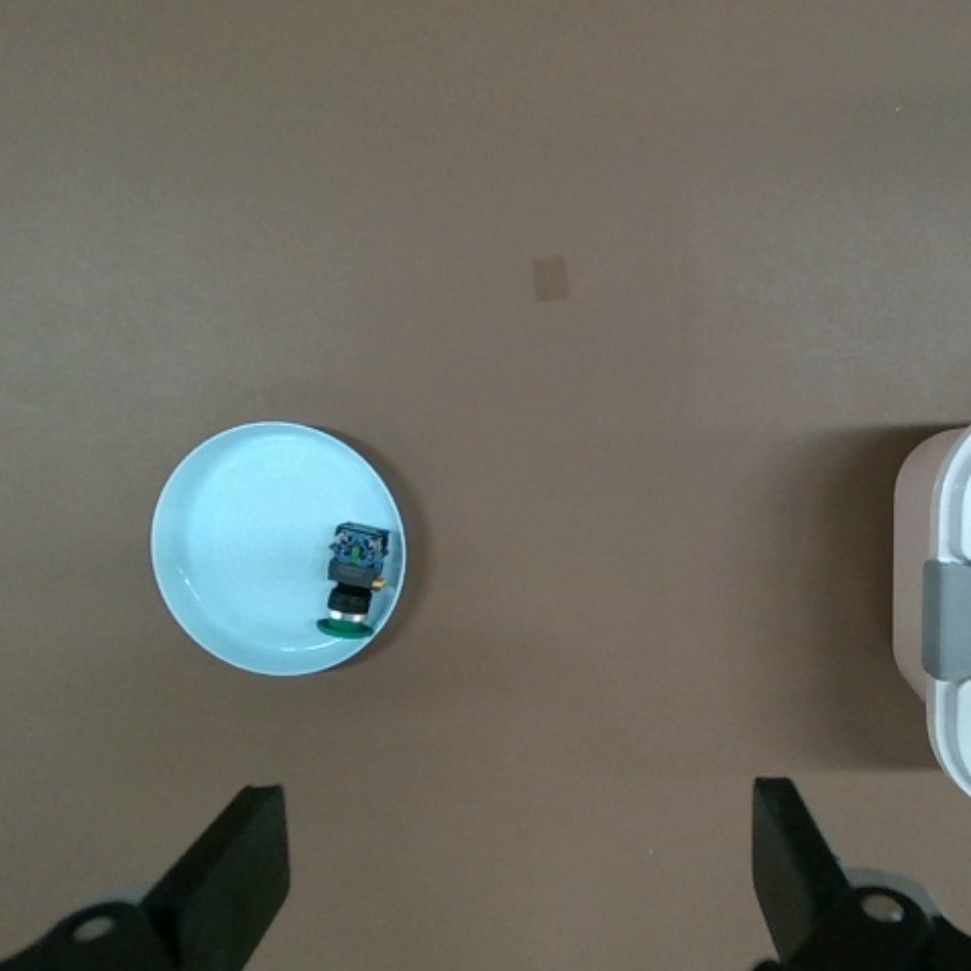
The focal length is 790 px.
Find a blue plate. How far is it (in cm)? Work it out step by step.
Position in the image: (222, 550)
Edges: (151, 548), (406, 548)
Size in the image = 406 − 151 = 255 px
Physical size ≈ 18.5 cm
Depth = focal length × physical size / size in the image = 790 × 18.5 / 255 = 57.3 cm
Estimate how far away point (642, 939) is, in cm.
60.8
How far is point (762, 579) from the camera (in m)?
0.57
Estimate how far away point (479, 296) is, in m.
0.56
